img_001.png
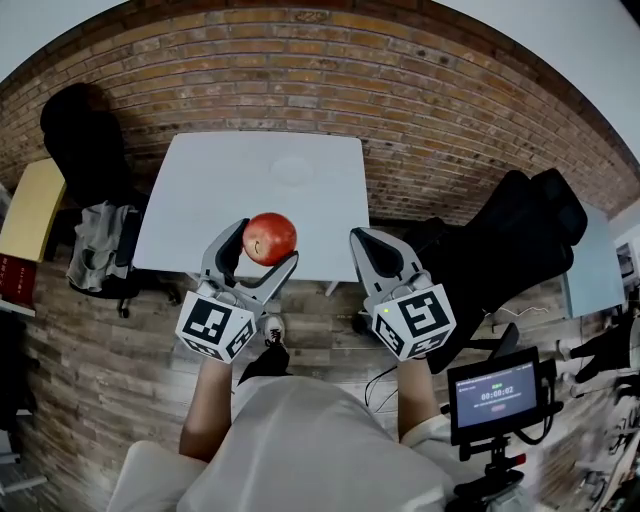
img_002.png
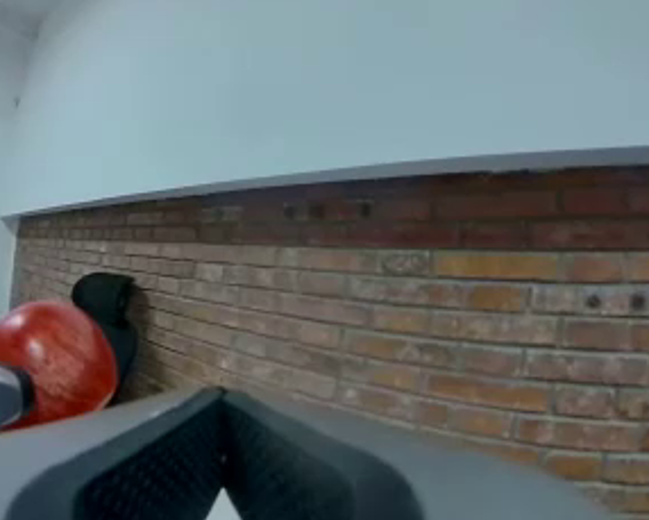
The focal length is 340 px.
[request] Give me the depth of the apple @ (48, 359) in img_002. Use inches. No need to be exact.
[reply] 5
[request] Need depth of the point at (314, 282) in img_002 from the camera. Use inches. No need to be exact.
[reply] 31
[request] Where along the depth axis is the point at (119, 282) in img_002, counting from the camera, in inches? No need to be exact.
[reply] 37
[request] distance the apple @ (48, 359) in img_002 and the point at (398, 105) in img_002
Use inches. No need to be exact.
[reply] 24
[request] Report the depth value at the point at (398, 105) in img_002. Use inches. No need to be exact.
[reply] 23
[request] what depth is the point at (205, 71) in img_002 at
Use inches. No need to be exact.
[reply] 32
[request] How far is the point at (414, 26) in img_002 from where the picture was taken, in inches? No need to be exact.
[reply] 23
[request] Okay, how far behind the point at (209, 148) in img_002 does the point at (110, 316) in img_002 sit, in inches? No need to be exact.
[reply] 6
